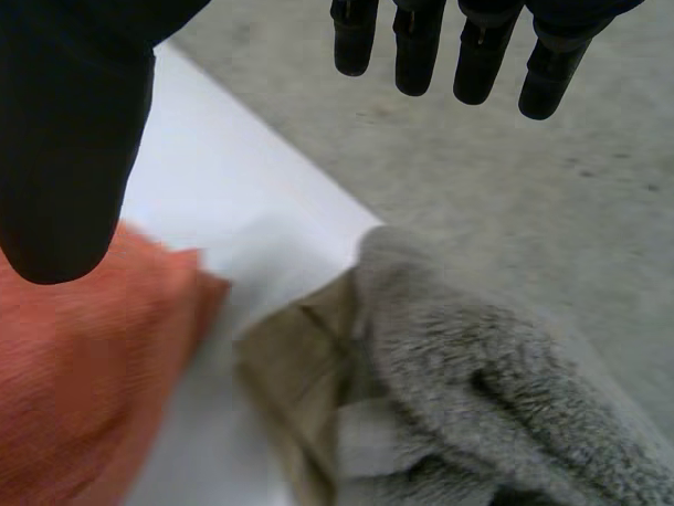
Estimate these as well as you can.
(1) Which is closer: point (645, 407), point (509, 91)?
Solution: point (509, 91)
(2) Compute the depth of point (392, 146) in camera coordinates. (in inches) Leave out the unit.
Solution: 21.7
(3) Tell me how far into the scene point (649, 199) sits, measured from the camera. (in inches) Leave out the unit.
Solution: 20.1
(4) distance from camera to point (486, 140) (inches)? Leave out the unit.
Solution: 20.7
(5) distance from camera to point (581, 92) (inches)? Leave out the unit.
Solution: 19.2
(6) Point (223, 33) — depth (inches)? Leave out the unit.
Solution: 21.5
